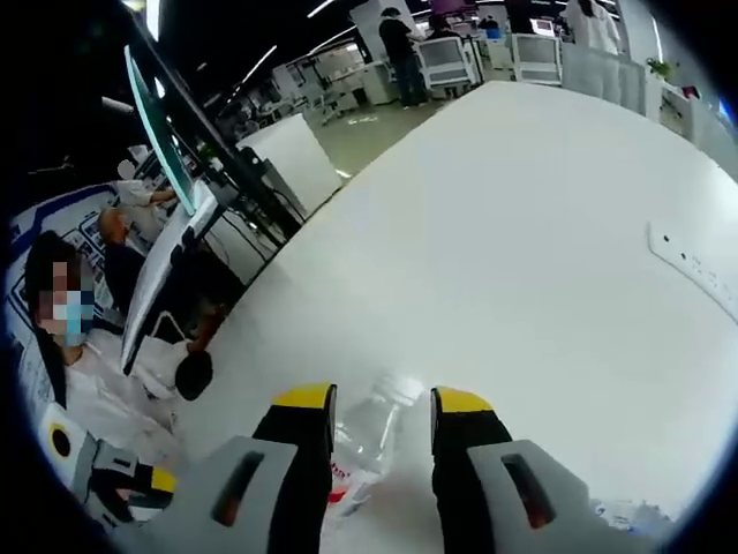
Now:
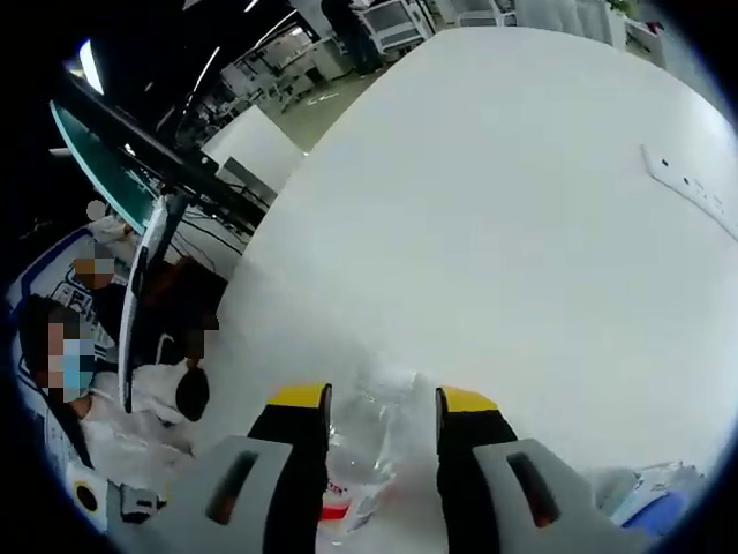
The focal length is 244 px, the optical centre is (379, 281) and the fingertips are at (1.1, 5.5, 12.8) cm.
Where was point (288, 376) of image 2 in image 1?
[298, 377]
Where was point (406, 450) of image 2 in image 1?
[399, 450]
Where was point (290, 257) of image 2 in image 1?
[320, 271]
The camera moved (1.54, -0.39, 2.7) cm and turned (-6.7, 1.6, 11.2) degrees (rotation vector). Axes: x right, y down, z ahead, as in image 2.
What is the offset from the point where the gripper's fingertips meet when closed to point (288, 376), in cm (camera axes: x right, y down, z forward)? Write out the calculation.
Match in image 1: (298, 377)
Lens distortion: too large to triangulate
Depth ≈ 19.9 cm
Right of the camera ≈ -8.3 cm
Down from the camera ≈ 8.7 cm
Offset = (right, down, depth) - fingertips = (-8.3, 8.7, 19.9) - (1.1, 5.5, 12.8) = (-9.4, 3.2, 7.1) cm
Would the fingertips close on that exact spot? no
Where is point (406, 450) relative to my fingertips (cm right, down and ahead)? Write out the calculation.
Match in image 1: (399, 450)
Lens distortion: too large to triangulate
Depth ≈ 13.4 cm
Right of the camera ≈ 1.8 cm
Down from the camera ≈ 11.4 cm
Offset = (right, down, depth) - fingertips = (1.8, 11.4, 13.4) - (1.1, 5.5, 12.8) = (0.7, 5.9, 0.6) cm
Would the fingertips close on that exact spot? no
